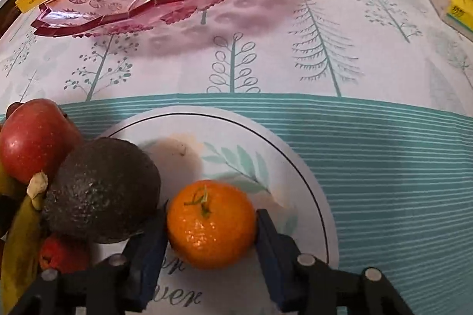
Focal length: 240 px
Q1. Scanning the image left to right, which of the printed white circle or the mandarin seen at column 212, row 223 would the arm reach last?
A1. The printed white circle.

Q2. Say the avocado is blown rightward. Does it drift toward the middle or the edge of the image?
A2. The middle.

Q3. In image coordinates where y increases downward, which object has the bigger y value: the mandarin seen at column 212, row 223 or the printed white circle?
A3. The mandarin.

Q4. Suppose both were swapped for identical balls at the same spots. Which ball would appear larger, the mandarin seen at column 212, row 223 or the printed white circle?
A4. The mandarin.

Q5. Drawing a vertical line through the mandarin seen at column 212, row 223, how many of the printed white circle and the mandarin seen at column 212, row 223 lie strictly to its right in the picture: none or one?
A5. One.

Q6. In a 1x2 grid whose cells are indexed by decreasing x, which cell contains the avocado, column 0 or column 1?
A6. Column 1.

